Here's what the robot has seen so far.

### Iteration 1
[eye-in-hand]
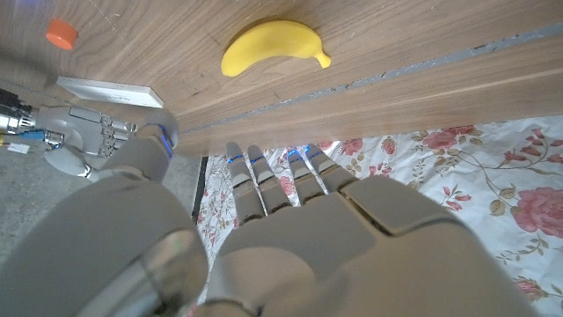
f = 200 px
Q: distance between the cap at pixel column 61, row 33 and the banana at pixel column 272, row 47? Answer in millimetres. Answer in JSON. {"answer_mm": 295}

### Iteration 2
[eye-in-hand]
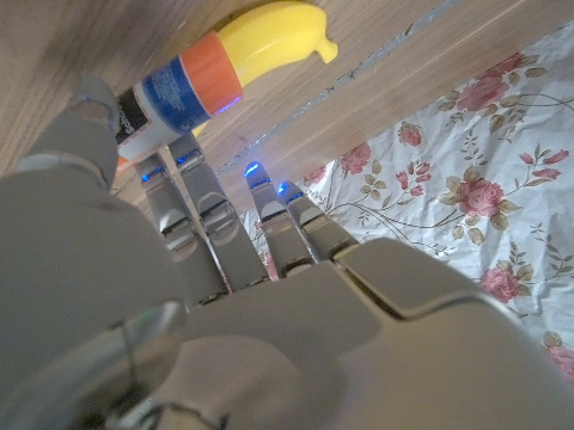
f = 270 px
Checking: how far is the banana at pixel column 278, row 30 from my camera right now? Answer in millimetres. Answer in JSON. {"answer_mm": 173}
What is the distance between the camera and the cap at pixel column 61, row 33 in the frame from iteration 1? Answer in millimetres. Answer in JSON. {"answer_mm": 273}

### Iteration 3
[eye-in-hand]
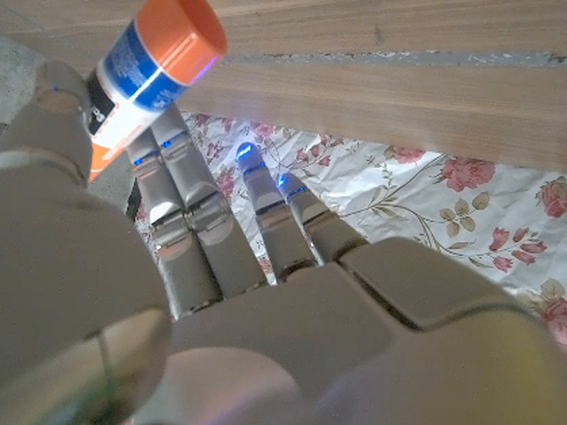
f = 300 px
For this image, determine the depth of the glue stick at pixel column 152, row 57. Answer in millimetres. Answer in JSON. {"answer_mm": 92}
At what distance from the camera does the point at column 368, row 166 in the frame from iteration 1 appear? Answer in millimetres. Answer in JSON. {"answer_mm": 540}
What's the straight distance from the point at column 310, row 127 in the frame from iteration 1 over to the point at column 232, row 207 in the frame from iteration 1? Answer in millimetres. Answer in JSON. {"answer_mm": 483}
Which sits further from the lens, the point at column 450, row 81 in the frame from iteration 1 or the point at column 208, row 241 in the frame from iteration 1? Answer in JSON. {"answer": "point at column 208, row 241 in the frame from iteration 1"}
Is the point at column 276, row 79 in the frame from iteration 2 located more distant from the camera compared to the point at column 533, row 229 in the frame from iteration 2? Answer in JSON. {"answer": false}
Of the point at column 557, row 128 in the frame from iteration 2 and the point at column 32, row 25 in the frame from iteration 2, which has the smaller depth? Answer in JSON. {"answer": "point at column 32, row 25 in the frame from iteration 2"}
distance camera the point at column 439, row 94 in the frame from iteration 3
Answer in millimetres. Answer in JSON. {"answer_mm": 319}
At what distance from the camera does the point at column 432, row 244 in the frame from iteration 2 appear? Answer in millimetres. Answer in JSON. {"answer_mm": 495}
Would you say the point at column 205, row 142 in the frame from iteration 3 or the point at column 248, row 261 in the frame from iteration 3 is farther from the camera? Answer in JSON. {"answer": "point at column 205, row 142 in the frame from iteration 3"}
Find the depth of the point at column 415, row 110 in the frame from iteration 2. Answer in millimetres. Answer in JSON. {"answer_mm": 513}
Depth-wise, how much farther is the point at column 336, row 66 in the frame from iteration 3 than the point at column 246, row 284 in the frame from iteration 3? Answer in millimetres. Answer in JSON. {"answer_mm": 219}
